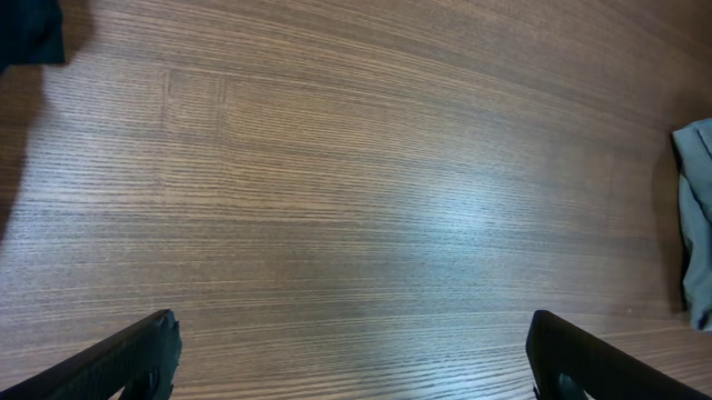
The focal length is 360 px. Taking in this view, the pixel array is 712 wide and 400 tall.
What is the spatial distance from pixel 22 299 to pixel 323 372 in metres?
0.21

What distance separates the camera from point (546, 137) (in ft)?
1.27

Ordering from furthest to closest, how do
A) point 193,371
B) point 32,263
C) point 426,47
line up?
1. point 426,47
2. point 193,371
3. point 32,263

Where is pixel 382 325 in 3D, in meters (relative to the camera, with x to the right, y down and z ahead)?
(0.022, 0.107, 0.311)

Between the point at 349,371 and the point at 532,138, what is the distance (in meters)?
0.29

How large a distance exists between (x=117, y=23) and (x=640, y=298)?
61.2 centimetres

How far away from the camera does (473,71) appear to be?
34.8 cm

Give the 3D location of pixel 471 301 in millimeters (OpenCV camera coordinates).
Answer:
(110, 98, 348)

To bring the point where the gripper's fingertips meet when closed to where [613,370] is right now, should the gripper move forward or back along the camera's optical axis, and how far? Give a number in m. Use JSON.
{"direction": "back", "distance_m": 0.030}

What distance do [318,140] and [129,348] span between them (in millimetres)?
228

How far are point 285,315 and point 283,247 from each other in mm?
53

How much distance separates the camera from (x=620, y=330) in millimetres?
439

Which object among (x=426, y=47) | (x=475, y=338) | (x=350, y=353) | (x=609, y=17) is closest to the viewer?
(x=350, y=353)

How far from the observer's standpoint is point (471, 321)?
1.144 feet

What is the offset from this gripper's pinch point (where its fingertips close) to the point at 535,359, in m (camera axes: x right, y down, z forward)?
(0.047, 0.007, -0.003)

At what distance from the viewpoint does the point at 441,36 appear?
33.3 cm

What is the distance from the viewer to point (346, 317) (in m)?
0.30

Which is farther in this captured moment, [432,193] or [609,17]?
[609,17]

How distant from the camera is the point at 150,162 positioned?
0.796 feet

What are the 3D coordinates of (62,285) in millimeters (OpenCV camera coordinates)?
(-184, 53, 224)

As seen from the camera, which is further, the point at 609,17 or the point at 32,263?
the point at 609,17

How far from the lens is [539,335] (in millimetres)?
90

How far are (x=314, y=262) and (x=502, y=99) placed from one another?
0.25 meters

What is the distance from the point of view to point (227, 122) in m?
0.26

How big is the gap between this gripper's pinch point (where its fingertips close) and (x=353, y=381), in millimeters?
238

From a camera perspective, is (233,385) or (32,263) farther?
(233,385)

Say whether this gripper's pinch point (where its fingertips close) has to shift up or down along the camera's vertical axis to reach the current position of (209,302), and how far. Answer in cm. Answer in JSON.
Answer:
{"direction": "down", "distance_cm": 3.9}
